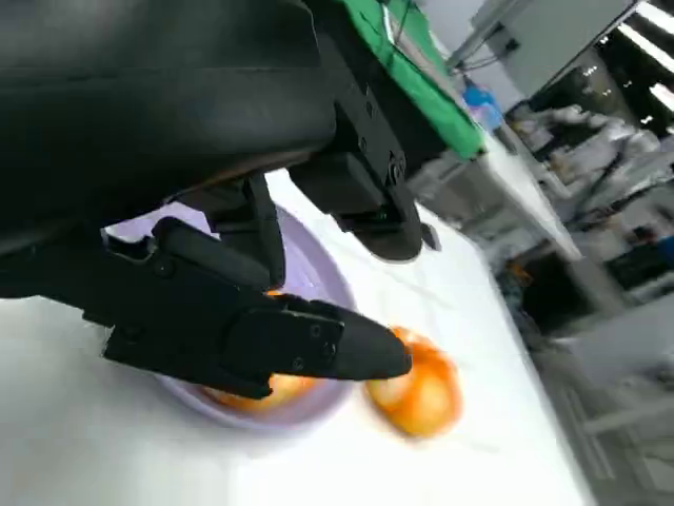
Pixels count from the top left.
Q: Looking at this photo, what's the depth of the spot at pixel (x=56, y=467) (cm)? Digits only.
A: 18.3
Q: what is distance of the bread seen at (x=421, y=386) to the camera
(in cm) Digits only.
A: 34.1
